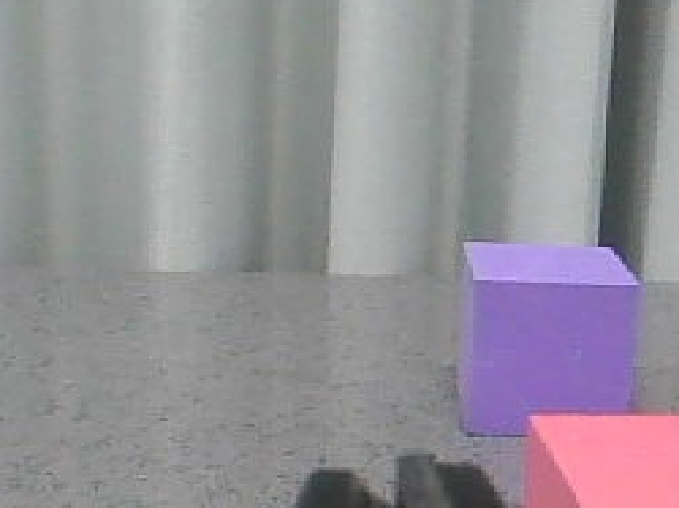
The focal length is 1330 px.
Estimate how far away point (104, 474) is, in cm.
45.0
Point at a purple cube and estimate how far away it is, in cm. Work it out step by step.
Location: (552, 311)
Edge pixels: (464, 337), (637, 344)
Apparent size = sqrt((637 - 464)^2 + (344 - 337)^2) = 173 px
Actual size: about 6.4 cm
Distance from the camera = focal length * actual size / apparent size = 1330 * 6.4 / 173 = 49.2 cm
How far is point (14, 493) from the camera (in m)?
0.431
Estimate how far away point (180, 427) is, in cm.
49.2
